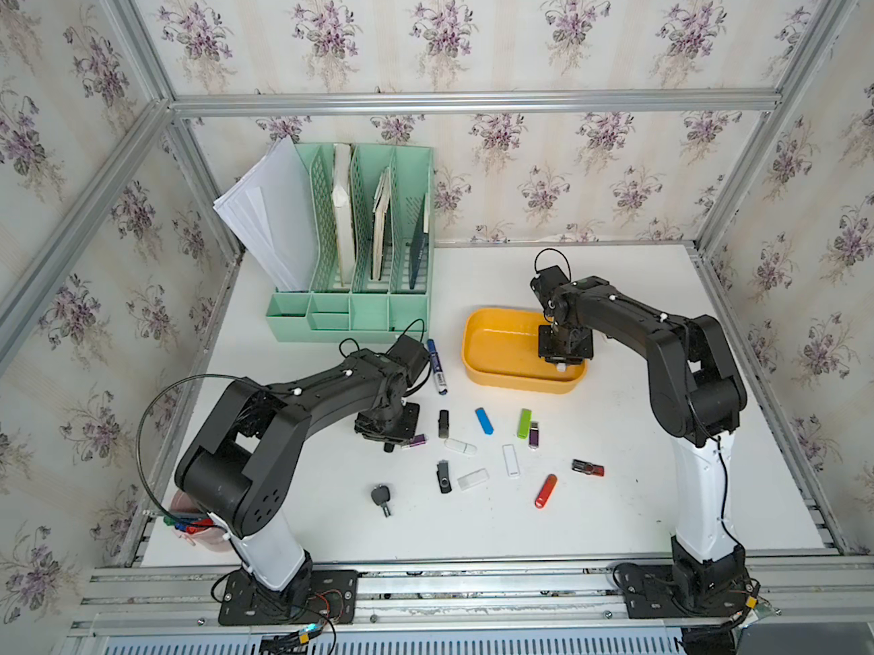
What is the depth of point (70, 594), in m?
0.727
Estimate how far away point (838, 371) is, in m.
0.871
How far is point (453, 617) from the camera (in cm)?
73.6
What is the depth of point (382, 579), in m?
0.772
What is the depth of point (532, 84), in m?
0.980
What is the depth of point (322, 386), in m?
0.566
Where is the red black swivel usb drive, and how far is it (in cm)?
(576, 465), 87.6 cm
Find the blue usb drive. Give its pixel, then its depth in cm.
(481, 412), 94.6 cm
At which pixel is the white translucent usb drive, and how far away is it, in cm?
(475, 476), 86.7 cm
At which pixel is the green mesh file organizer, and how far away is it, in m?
(372, 213), 1.000 m
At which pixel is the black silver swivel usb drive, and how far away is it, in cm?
(442, 469), 87.8 cm
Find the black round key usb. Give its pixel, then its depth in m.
(380, 495), 0.819 m
